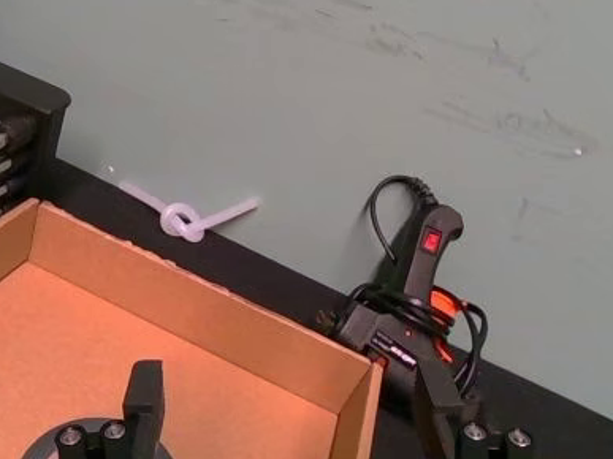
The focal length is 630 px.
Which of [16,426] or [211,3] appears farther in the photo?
[211,3]

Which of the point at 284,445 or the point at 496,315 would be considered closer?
the point at 284,445

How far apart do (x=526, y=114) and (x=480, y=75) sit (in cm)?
3.3

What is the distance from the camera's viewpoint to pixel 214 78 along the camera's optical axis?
1.250ft

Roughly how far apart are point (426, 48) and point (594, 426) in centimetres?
25.7

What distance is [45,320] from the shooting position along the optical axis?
0.308 meters

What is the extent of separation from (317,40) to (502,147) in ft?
0.397

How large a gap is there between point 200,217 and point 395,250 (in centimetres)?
13.3

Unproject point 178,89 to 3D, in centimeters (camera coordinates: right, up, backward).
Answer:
(-8.2, 9.0, -39.0)

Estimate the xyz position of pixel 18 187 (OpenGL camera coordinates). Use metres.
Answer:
(-0.150, 0.022, -0.314)

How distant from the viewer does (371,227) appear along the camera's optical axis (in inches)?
15.61

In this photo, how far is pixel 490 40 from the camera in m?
0.331

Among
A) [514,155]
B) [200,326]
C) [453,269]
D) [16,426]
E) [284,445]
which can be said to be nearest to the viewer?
[16,426]

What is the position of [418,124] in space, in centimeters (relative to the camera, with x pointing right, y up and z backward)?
(6.4, 6.1, -36.0)

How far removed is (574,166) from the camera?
13.74 inches

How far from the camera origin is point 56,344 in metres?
0.298

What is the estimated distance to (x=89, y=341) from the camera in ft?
1.010

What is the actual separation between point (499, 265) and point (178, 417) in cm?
21.0

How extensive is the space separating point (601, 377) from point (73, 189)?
1.184ft

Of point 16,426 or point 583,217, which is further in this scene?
point 583,217

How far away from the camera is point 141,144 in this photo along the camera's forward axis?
415 mm

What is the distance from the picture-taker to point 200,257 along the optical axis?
1.317 ft

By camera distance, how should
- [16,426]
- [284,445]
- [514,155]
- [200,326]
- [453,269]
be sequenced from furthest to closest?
[453,269] → [514,155] → [200,326] → [284,445] → [16,426]
